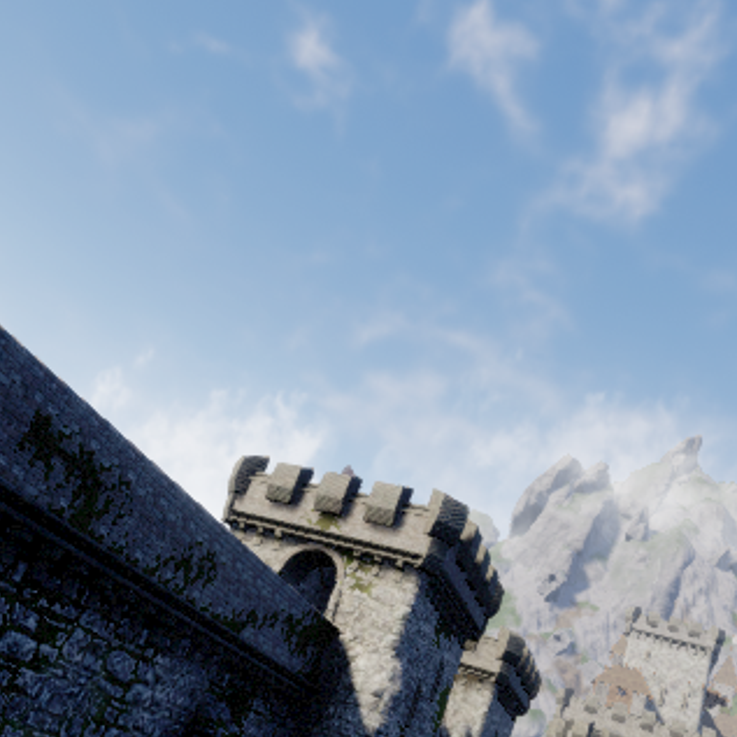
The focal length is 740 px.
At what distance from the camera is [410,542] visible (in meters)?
30.5

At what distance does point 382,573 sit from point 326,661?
4368mm

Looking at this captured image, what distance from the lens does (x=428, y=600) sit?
3092 cm

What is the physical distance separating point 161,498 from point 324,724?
1393cm

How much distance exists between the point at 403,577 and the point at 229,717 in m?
10.3

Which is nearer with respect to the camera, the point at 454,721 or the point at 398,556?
the point at 398,556

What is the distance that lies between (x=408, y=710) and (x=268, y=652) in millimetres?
9303

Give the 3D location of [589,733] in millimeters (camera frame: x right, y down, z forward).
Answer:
(19340, 32262, 61820)

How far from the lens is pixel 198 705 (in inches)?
857

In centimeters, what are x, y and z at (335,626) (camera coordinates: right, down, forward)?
(-135, 1069, 2906)

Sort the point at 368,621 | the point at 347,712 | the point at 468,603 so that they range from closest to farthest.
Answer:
the point at 347,712 → the point at 368,621 → the point at 468,603

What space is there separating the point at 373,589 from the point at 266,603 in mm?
7444

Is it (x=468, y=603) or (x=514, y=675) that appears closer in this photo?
(x=468, y=603)

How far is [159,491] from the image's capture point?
1865cm

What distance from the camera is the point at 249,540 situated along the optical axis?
110ft

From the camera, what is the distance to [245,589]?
22673 millimetres

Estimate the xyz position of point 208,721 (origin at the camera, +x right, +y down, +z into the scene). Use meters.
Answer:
(-5.02, 11.11, 21.56)

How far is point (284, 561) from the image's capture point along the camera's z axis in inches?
1265

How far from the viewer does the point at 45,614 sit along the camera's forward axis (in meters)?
16.1

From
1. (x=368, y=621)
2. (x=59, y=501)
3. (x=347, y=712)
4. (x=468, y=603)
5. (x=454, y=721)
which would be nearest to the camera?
(x=59, y=501)

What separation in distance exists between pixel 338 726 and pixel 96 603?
529 inches

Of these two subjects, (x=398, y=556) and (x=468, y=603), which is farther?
(x=468, y=603)

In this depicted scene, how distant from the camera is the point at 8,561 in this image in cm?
1496
